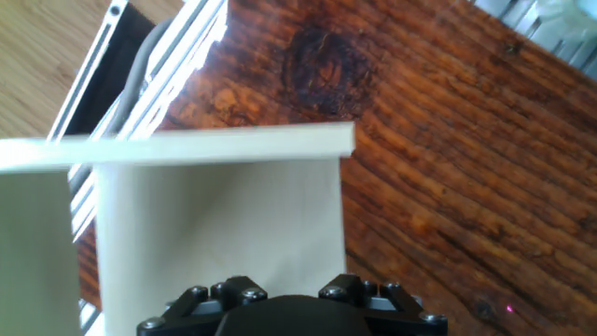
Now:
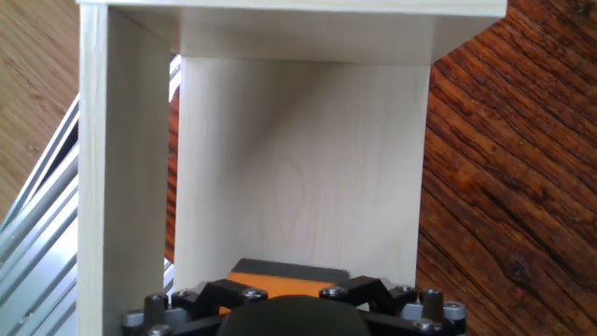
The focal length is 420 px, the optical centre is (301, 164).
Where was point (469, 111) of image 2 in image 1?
[415, 157]
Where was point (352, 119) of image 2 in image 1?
[264, 211]
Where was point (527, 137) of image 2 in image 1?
[475, 177]
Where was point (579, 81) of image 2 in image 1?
[519, 117]
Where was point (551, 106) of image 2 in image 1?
[495, 144]
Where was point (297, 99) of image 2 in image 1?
[209, 197]
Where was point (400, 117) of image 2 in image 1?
[310, 205]
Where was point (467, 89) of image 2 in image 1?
[411, 136]
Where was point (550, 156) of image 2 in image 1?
[501, 193]
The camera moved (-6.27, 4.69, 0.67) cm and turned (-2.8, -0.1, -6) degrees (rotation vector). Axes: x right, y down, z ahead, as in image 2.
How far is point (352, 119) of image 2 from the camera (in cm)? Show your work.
Same point in image 1: (264, 211)
Lens distortion: small
Corrected for the turn = (264, 211) rotated by (2.8, 0.1, 6) degrees = (261, 186)
Parallax in x = 261 − 352 = -91 px
Pixels from centre = 261 − 301 = -40 px
Depth = (focal length × move right − pixels from centre × move ahead) ÷ parallax = (420 × (-6.27) − (-40) × 0.67) ÷ (-91) = (-2633.4 − (-26.8)) ÷ (-91) = -2606.6 ÷ (-91) = 28.6 cm
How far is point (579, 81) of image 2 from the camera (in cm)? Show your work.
Same point in image 1: (519, 117)
Lens distortion: small
Corrected for the turn = (519, 117) rotated by (2.8, 0.1, 6) degrees = (526, 119)
Parallax in x = 526 − 579 = -53 px
Pixels from centre = 526 − 301 = 225 px
Depth = (focal length × move right − pixels from centre × move ahead) ÷ parallax = (420 × (-6.27) − 225 × 0.67) ÷ (-53) = (-2633.4 − 150.75) ÷ (-53) = -2784.15 ÷ (-53) = 52.5 cm
